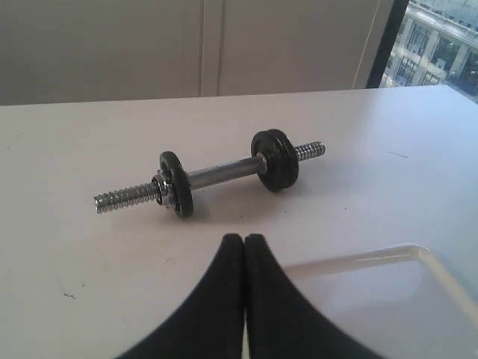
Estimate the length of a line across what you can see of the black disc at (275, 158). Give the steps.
Real size: about 8.8 cm
Endpoints: (266, 131), (285, 188)
Apparent size = sqrt((285 - 266)^2 + (188 - 131)^2) = 60 px
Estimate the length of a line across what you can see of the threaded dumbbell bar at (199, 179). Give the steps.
Real size: about 34.7 cm
Endpoints: (95, 201), (323, 153)
Apparent size = sqrt((323 - 95)^2 + (201 - 153)^2) = 233 px
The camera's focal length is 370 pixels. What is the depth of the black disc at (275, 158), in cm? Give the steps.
Distance from the camera = focal length * real size / apparent size = 370 * 8.8 / 60 = 54.3 cm
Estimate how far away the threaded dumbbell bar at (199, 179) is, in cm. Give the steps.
Distance from the camera = focal length * real size / apparent size = 370 * 34.7 / 233 = 55.1 cm
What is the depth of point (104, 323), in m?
0.378
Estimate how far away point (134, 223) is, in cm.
49.2
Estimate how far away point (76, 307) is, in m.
0.389
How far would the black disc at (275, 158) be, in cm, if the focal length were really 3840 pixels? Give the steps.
Distance from the camera = focal length * real size / apparent size = 3840 * 8.8 / 60 = 563.2 cm
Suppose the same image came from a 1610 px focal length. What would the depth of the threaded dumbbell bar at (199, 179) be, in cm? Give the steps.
Distance from the camera = focal length * real size / apparent size = 1610 * 34.7 / 233 = 239.8 cm
